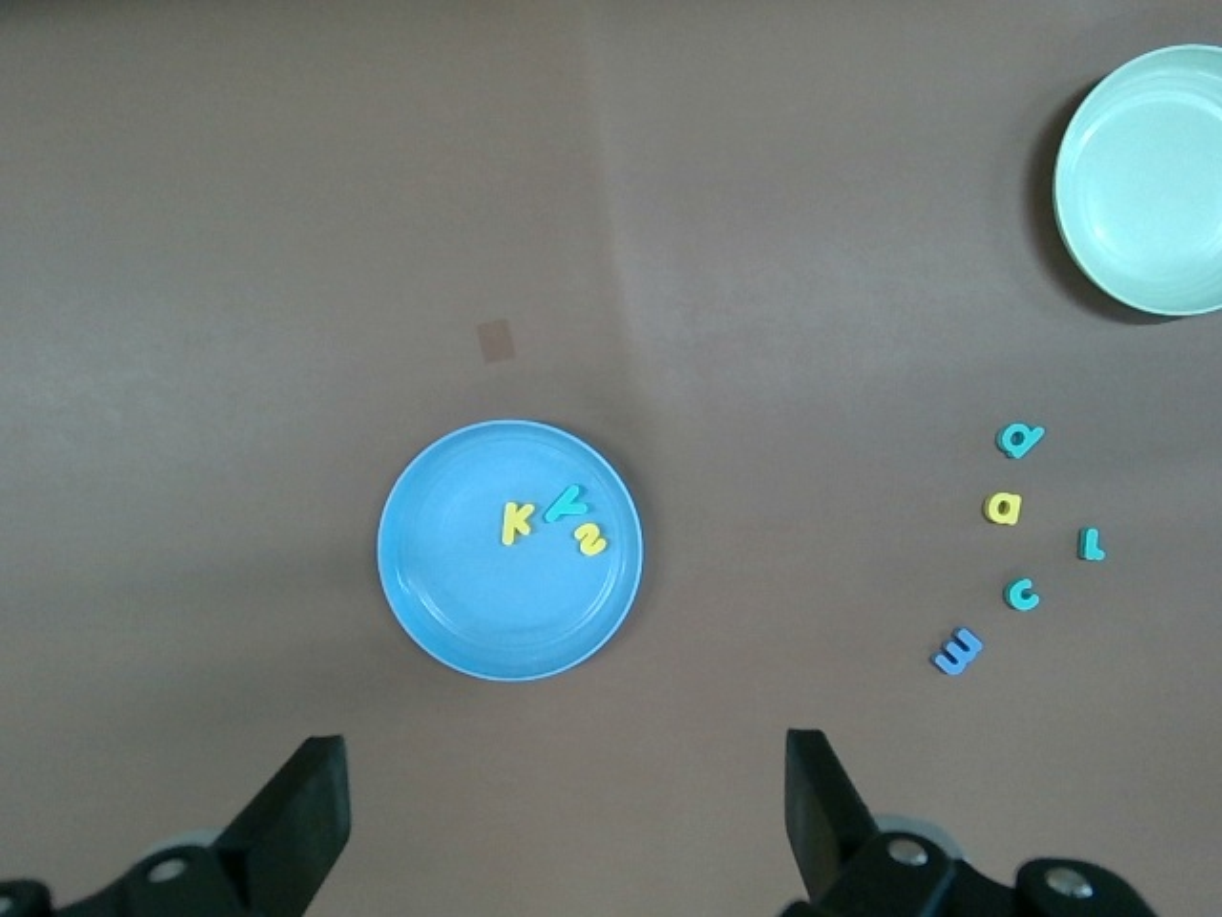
Depth of the blue plate at pixel (524,610) from the viewer, in inches? No need to be exact. Use a full sentence.
From the lens, the blue plate at pixel (524,610) is about 23 in away.
will need to grip the blue plate at pixel (524,610), how wide is it
I need it in inches. No need to be exact. Use a full sentence.
Edge to edge, the blue plate at pixel (524,610) spans 8 in.
